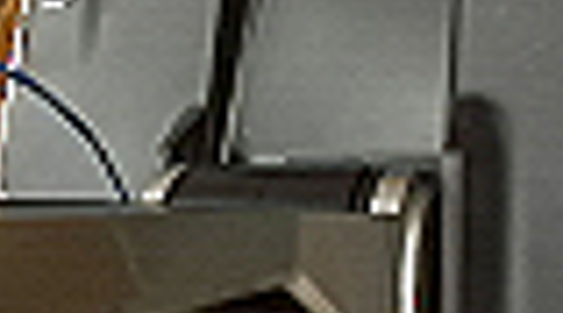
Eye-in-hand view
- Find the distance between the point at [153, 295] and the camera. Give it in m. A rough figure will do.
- 0.18 metres.
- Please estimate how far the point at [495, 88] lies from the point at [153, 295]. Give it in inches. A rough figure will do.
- 12 inches.
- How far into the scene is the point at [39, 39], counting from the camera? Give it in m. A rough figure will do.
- 0.60 metres.
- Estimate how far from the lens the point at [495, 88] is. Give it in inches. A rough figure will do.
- 16 inches.
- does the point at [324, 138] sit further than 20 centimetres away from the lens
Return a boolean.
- True
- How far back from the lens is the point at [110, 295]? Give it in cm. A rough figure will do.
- 16 centimetres.
